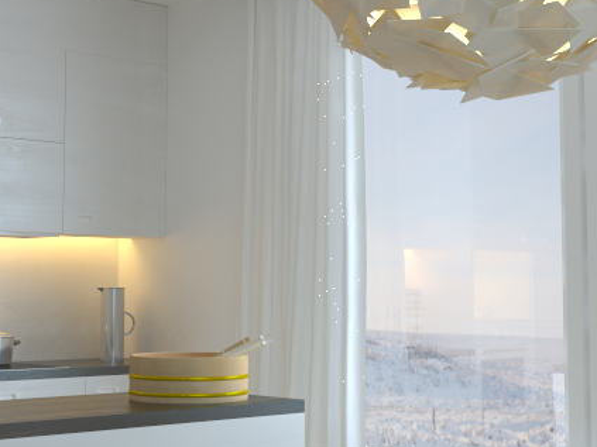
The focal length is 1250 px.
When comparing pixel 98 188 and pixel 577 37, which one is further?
pixel 98 188

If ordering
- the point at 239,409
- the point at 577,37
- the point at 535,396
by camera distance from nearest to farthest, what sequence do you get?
1. the point at 577,37
2. the point at 239,409
3. the point at 535,396

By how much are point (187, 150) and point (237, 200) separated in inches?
18.0

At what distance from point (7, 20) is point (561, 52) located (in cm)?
413

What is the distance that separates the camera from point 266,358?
5432mm

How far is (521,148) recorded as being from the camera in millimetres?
4749

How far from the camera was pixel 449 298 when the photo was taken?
497 cm

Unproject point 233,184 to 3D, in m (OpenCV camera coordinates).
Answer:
(-0.30, -0.18, 5.77)

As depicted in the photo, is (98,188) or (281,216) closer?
(281,216)

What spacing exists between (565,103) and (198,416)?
186cm

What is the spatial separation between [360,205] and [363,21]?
3347 millimetres

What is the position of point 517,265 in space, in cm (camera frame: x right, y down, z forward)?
(82, 16, 474)

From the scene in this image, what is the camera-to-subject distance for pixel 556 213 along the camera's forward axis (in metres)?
4.63

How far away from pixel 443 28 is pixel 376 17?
0.12 metres

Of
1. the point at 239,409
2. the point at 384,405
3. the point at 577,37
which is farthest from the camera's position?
the point at 384,405

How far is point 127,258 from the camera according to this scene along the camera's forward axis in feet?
20.8

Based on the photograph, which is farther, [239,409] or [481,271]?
[481,271]

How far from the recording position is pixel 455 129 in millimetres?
4978

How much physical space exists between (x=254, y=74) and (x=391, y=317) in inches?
50.8

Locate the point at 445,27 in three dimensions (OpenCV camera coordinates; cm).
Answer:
(21, -28, 176)

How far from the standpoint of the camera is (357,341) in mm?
5120

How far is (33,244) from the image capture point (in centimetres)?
604

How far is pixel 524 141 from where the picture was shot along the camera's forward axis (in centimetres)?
474
